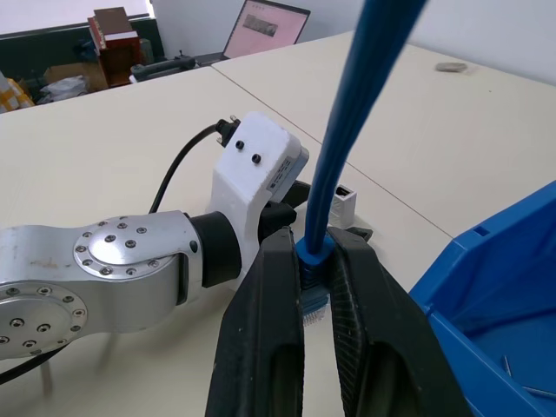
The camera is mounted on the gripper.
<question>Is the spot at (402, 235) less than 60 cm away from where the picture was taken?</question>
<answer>Yep</answer>
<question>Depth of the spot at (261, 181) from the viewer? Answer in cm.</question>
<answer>I'd estimate 18.2 cm.</answer>
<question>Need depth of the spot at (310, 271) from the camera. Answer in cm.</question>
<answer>The depth is 8.6 cm.</answer>
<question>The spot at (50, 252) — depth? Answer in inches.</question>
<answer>Roughly 6.8 in.</answer>
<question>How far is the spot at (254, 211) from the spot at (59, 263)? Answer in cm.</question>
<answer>It comes to 10.1 cm.</answer>
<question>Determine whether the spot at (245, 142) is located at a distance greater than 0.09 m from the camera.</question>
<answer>Yep</answer>
